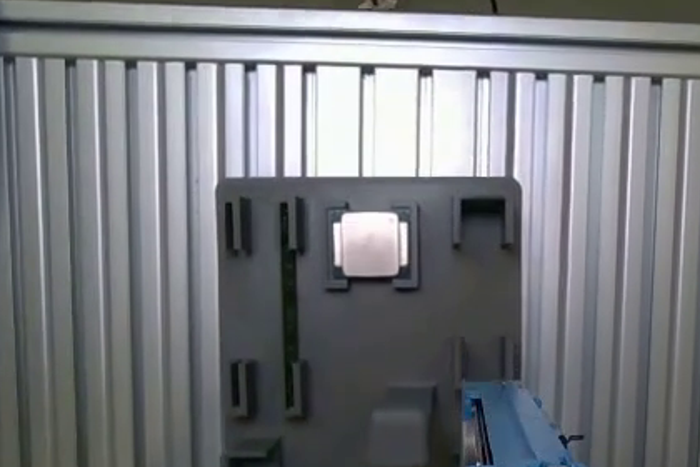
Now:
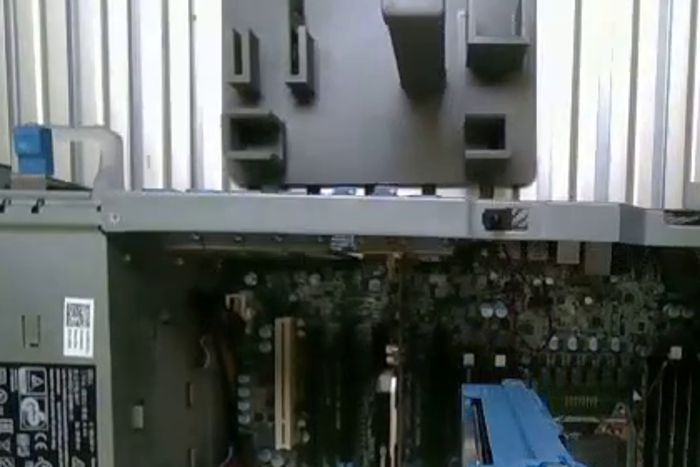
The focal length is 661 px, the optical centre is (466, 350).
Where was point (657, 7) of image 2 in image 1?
[637, 321]
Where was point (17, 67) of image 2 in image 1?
[26, 383]
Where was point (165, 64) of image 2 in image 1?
[166, 379]
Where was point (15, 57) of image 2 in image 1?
[24, 373]
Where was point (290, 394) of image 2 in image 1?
out of view
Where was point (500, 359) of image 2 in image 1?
out of view
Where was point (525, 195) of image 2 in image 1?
out of view
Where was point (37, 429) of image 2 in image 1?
out of view
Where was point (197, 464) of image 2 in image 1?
out of view
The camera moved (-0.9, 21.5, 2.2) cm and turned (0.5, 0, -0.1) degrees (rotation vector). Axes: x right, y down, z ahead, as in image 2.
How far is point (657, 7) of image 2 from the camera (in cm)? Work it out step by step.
In image 1: (637, 321)
Lens distortion: small
Without the rotation = (637, 321) rotated by (-0.5, 0, 0.1) degrees = (637, 327)
Disparity in y = 327 - 7 = 320 px
Pixels from centre = 327 - 350 = -23 px
Depth = (focal length * move down - pixels from centre * move ahead) / disparity = (661 * 21.5 - (-23) * 2.2) / 320 = (14211.5 - (-50.6)) / 320 = 14262.1 / 320 = 44.6 cm
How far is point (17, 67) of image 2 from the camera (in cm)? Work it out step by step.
In image 1: (26, 383)
Lens distortion: small
Without the rotation = (26, 383) rotated by (-0.5, 0, 0.1) degrees = (26, 388)
Disparity in y = 388 - 67 = 321 px
Pixels from centre = 388 - 350 = 38 px
Depth = (focal length * move down - pixels from centre * move ahead) / disparity = (661 * 21.5 - 38 * 2.2) / 321 = (14211.5 - 83.6) / 321 = 14127.9 / 321 = 44.0 cm
